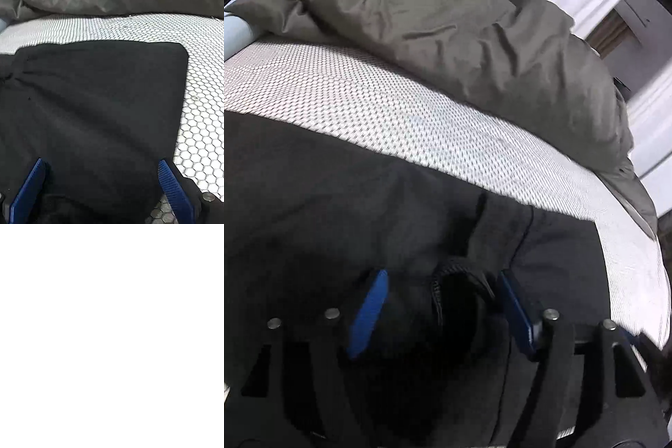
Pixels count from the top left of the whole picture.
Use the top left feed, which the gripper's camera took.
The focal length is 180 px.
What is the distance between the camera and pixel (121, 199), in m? 0.126
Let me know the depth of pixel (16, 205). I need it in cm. 6.5
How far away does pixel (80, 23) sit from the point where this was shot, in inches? 18.9
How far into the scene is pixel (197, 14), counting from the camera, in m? 0.381
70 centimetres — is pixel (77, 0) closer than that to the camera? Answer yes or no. Yes
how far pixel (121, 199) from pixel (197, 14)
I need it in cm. 46.7
